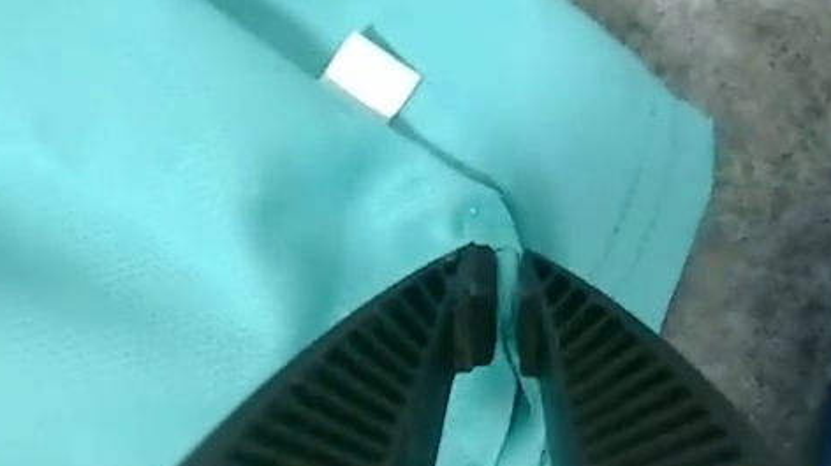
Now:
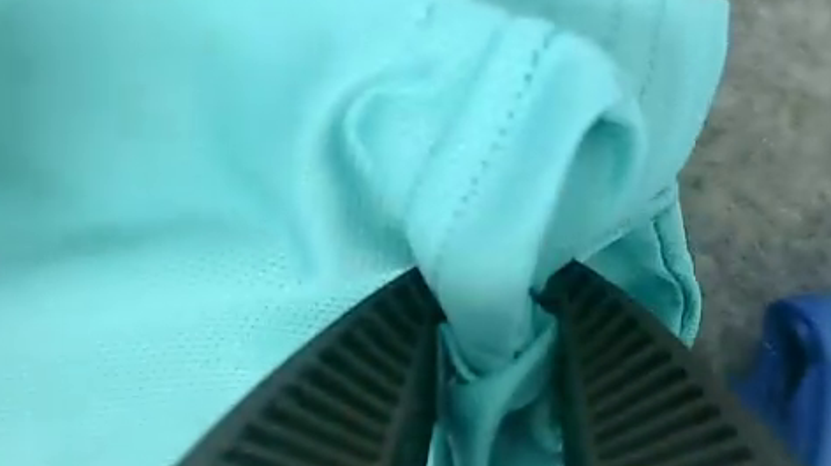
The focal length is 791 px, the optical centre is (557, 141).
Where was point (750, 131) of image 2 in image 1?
out of view
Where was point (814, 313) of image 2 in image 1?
out of view
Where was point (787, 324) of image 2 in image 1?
out of view
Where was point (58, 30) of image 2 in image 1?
out of view
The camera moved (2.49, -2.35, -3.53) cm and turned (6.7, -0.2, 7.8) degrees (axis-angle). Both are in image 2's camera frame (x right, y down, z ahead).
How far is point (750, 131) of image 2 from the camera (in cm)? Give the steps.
Match in image 1: out of view, so can't triangulate
Depth by eye ≈ 21.1 cm
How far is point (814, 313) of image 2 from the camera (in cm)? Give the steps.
Match in image 1: out of view, so can't triangulate
Depth by eye ≈ 17.5 cm
